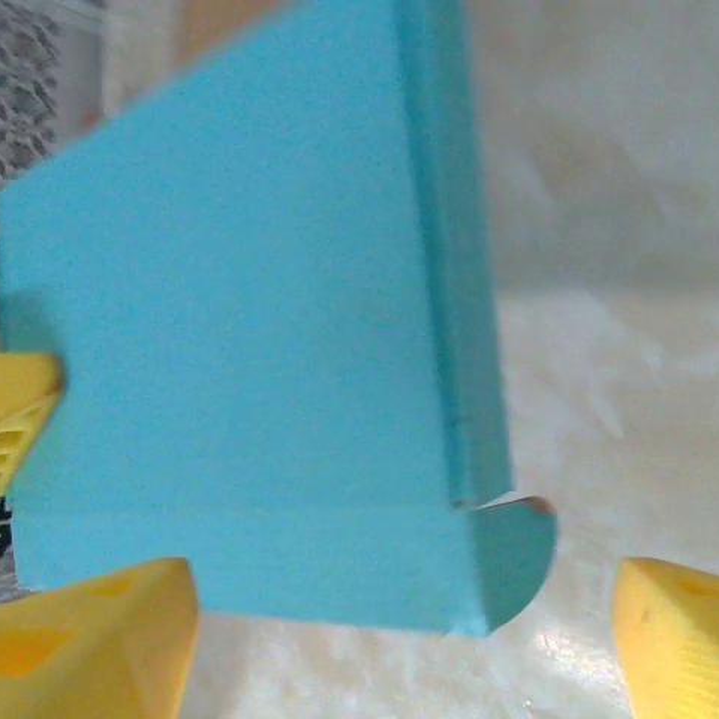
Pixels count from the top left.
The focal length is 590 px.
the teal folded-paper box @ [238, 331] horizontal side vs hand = left
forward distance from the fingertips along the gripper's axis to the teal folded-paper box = 78 mm
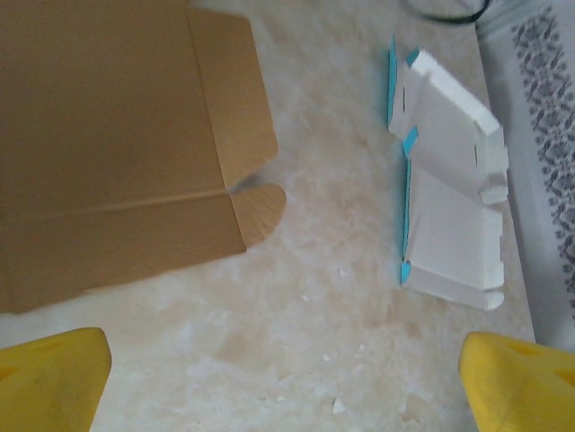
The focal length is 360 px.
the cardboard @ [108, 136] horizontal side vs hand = left
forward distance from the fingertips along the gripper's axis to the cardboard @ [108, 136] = 162 mm
